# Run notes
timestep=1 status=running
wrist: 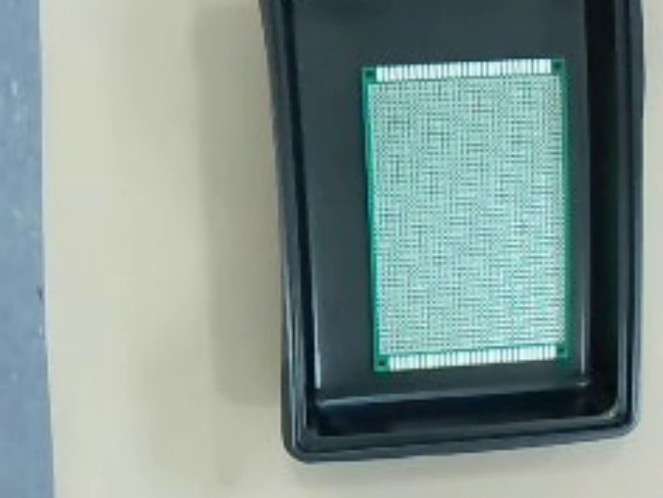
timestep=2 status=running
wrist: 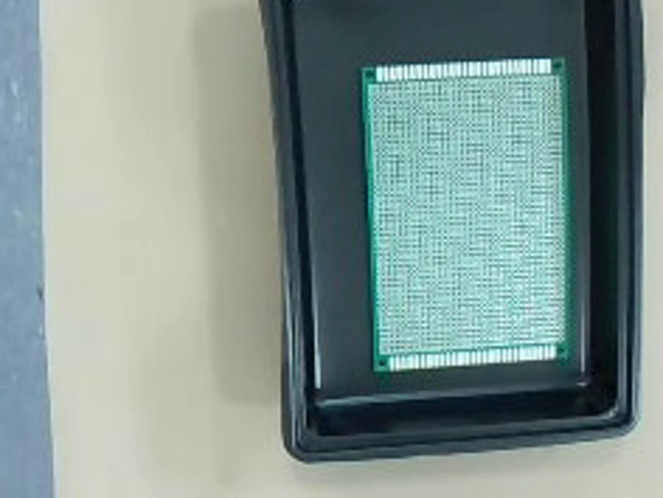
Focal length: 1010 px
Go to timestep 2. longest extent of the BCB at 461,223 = 11.9cm
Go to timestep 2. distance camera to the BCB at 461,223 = 38.3cm
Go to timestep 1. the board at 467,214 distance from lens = 38.2cm
